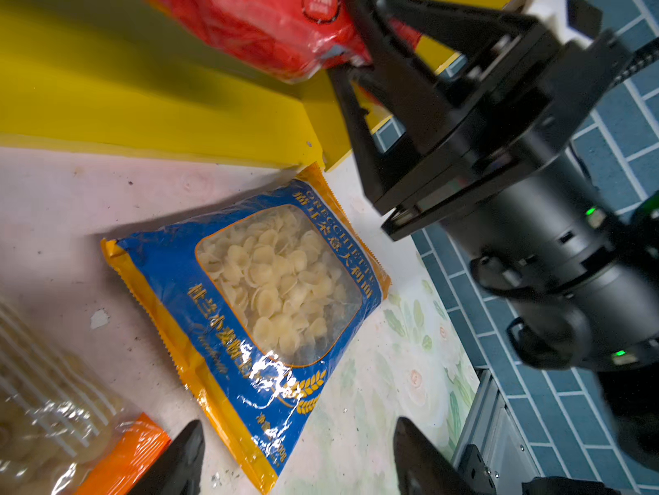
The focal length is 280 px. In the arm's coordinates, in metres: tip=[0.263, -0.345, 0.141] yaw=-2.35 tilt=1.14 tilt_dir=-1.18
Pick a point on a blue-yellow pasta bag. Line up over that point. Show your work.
Blue-yellow pasta bag: at (259, 282)
Where the gripper would land: (169, 438)
Offset right in the image ≈ 0.036 m
Offset up in the image ≈ 0.099 m
Image right, in the arm's axes = (cos(yaw), sin(yaw)) = (cos(-2.35), sin(-2.35)) = (-0.703, -0.711)
Image up, in the arm's axes = (-sin(yaw), cos(yaw)) = (0.711, -0.703)
Move = offset right · image right + offset up · image up = 0.036 · (-0.703, -0.711) + 0.099 · (0.711, -0.703) = (0.045, -0.095) m
New position = tip + move = (0.263, -0.345) + (0.045, -0.095) = (0.308, -0.440) m
Distance to move = √(0.045² + (-0.095)²) = 0.105 m
Already lined up (within 0.02 m)? 0.105 ≥ 0.02, so no
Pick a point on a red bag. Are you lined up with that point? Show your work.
Red bag: at (292, 38)
Where the gripper would land: (169, 438)
Offset right in the image ≈ -0.032 m (measured parallel to the ground, though from here the point appears right of the landing spot)
Offset up in the image ≈ 0.141 m
Image right, in the arm's axes = (cos(yaw), sin(yaw)) = (cos(-2.35), sin(-2.35)) = (-0.703, -0.711)
Image up, in the arm's axes = (-sin(yaw), cos(yaw)) = (0.711, -0.703)
Move = offset right · image right + offset up · image up = -0.032 · (-0.703, -0.711) + 0.141 · (0.711, -0.703) = (0.123, -0.076) m
New position = tip + move = (0.263, -0.345) + (0.123, -0.076) = (0.386, -0.421) m
Distance to move = √(0.123² + (-0.076)²) = 0.145 m
Lined up (within 0.02 m)? 0.145 ≥ 0.02, so no
